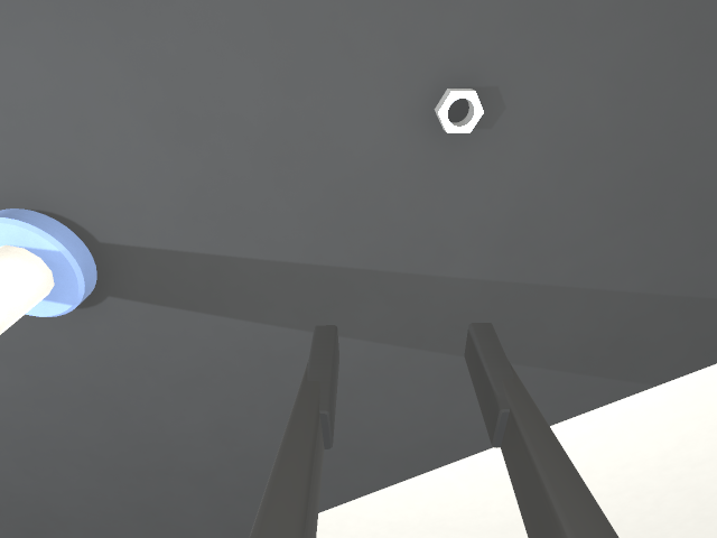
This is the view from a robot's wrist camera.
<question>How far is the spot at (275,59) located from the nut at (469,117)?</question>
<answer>about 13.0 centimetres</answer>
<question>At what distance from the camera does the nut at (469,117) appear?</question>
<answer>about 25.8 centimetres</answer>
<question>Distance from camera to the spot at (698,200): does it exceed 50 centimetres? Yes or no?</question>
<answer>no</answer>
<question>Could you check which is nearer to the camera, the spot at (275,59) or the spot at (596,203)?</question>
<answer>the spot at (275,59)</answer>
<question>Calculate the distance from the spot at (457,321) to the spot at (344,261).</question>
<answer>about 11.7 centimetres</answer>
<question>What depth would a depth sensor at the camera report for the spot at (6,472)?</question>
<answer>about 46.5 centimetres</answer>
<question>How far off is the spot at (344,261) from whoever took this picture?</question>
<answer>about 32.1 centimetres</answer>
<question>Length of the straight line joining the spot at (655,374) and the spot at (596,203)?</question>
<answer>about 21.0 centimetres</answer>
